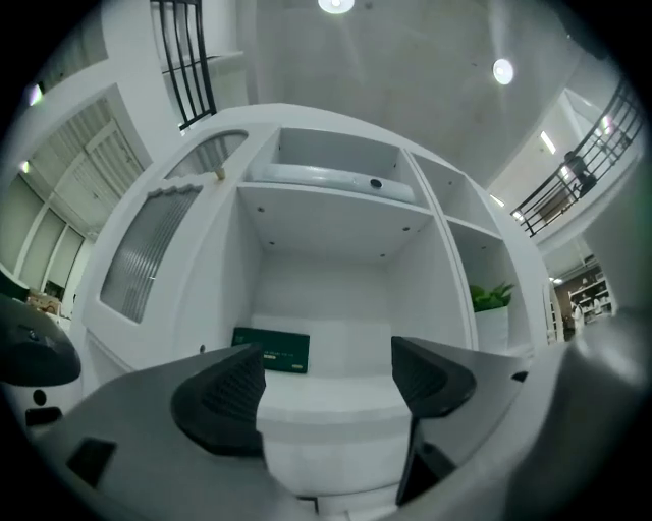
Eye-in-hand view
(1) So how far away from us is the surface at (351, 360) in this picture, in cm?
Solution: That's 34 cm.
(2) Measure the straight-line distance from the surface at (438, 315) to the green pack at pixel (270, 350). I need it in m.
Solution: Straight line: 0.31 m.
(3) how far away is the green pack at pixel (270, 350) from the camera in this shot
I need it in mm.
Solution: Approximately 257 mm.
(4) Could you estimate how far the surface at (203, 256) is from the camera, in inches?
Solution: Around 7 in.
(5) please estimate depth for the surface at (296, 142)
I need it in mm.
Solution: The surface at (296, 142) sits about 408 mm away.
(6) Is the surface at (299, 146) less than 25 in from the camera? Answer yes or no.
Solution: yes
